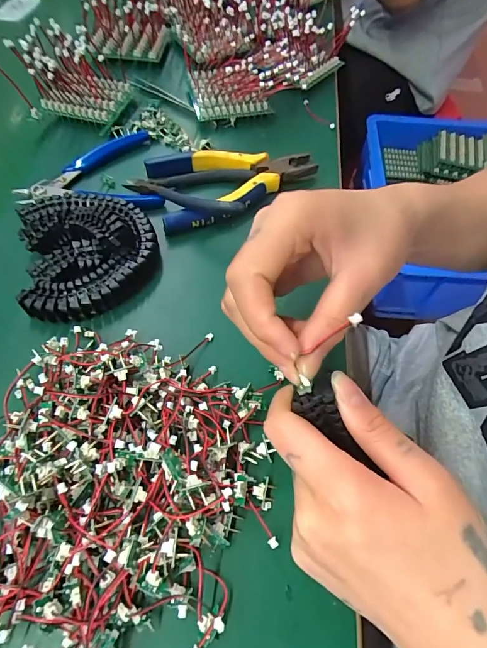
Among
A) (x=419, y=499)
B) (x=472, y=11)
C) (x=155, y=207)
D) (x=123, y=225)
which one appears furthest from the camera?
(x=472, y=11)

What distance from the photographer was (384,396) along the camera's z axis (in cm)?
40.5

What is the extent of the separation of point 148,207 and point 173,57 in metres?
0.267

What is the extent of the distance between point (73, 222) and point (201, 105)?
0.677 feet

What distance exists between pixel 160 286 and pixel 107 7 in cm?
33.3

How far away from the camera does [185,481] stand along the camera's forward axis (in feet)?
0.638

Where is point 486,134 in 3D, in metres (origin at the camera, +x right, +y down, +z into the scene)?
(0.470, -0.366, 0.724)

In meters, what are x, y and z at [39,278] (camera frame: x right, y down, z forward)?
(-0.145, -0.033, 0.266)

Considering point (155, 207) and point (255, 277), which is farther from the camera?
point (155, 207)

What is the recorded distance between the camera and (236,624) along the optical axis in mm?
191

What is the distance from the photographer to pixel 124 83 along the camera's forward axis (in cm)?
40.2

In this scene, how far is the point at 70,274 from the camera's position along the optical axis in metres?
0.270

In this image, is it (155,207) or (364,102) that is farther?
(364,102)

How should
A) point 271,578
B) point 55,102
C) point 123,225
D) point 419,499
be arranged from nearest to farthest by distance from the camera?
point 419,499, point 271,578, point 123,225, point 55,102

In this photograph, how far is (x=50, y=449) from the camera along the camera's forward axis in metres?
0.205

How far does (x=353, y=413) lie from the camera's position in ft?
0.579

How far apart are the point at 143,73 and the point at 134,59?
0.026 meters

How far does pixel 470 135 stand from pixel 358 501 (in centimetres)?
82.2

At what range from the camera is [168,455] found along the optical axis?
0.196 metres

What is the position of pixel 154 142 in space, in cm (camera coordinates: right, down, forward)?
(-9.0, -18.5, 38.0)

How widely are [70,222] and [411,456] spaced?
0.892 ft

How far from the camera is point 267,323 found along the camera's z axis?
0.161m

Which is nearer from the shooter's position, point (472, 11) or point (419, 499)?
point (419, 499)
